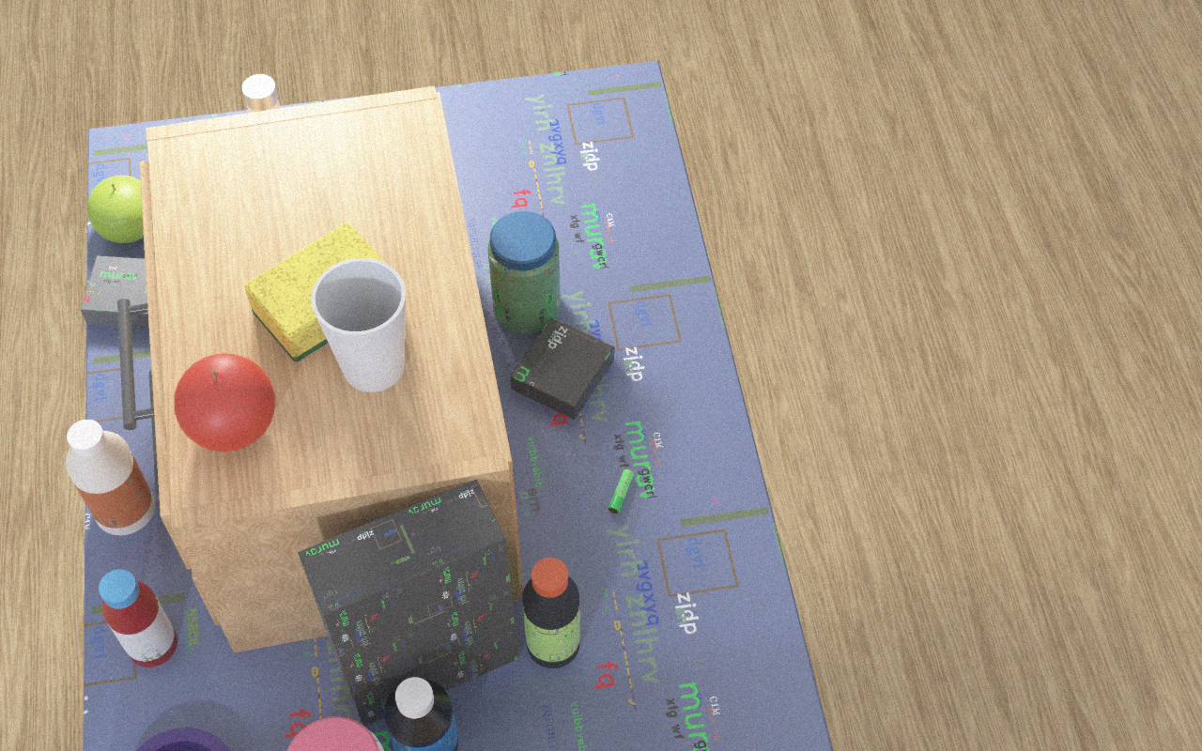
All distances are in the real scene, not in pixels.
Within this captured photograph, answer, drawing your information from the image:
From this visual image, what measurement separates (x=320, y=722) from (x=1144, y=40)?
2.449 m

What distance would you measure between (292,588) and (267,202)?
13.09 inches

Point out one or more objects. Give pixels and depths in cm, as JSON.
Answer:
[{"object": "jar", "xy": [524, 271], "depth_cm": 149.8}, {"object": "bottle", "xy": [137, 619], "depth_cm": 132.1}]

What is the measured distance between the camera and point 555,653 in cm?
136.9

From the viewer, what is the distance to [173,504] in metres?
1.206

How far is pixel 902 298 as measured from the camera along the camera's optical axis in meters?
2.773

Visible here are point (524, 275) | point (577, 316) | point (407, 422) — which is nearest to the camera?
point (407, 422)

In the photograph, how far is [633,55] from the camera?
10.095ft

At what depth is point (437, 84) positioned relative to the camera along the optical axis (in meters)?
3.034

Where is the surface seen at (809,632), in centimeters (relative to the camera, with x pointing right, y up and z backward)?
(32.3, -39.7, -243.6)

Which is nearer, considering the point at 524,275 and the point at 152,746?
the point at 152,746

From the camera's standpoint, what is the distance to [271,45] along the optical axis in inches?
121.50

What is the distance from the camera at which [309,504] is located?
120.7cm

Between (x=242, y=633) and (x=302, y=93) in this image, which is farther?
(x=302, y=93)

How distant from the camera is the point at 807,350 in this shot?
8.901ft

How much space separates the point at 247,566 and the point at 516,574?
242mm

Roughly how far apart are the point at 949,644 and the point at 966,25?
52.14 inches

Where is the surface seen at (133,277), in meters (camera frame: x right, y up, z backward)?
(-0.471, 0.099, -1.587)
